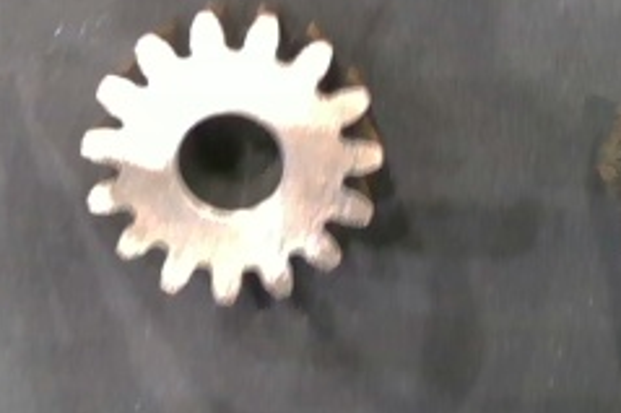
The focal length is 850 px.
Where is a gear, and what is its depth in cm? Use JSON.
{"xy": [222, 89], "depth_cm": 12.0}
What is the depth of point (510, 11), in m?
0.13
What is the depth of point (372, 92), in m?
0.14
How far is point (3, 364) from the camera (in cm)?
15.7
